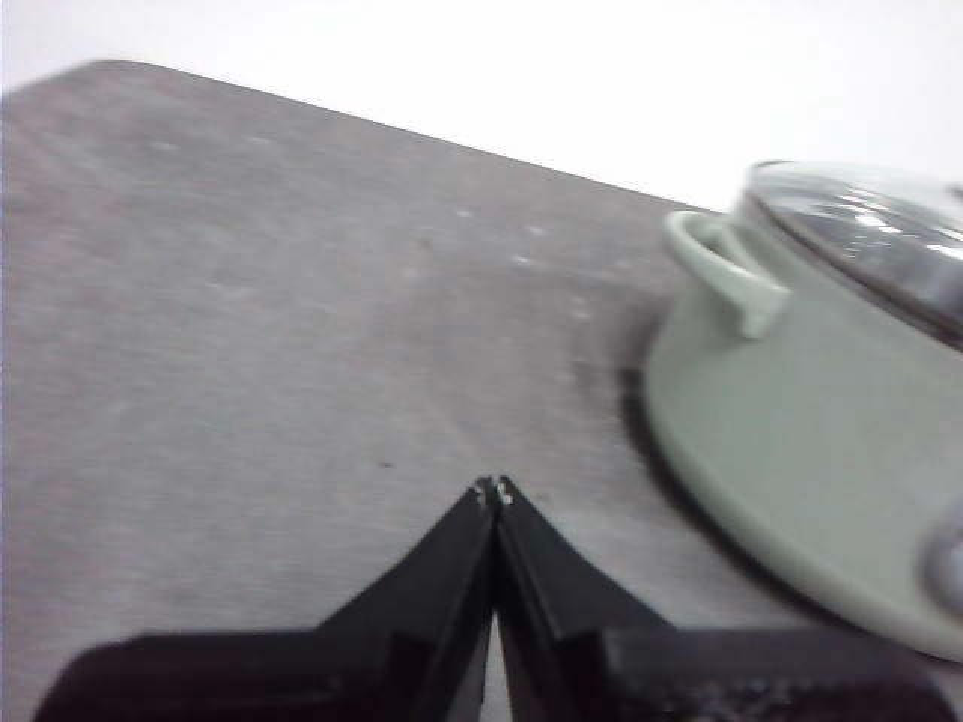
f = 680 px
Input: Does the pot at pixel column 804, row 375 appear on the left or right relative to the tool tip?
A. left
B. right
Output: B
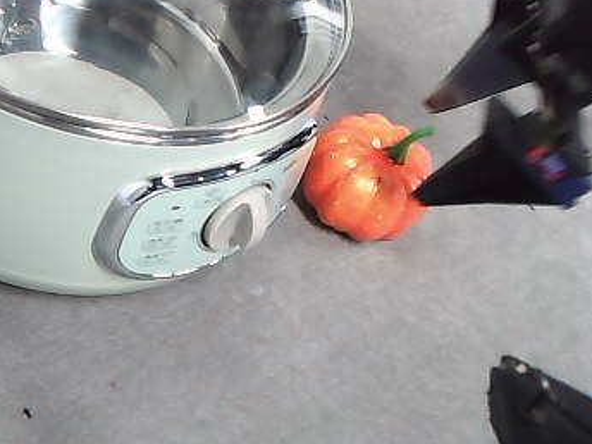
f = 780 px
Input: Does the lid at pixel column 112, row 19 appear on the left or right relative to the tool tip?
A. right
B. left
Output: B
